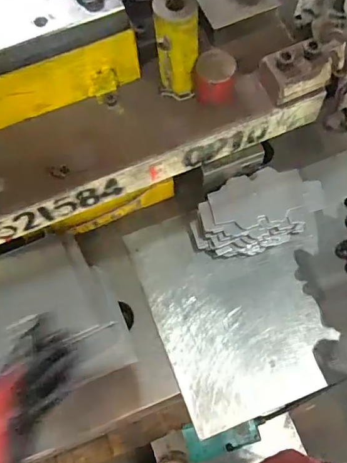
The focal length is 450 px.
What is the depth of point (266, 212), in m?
0.519
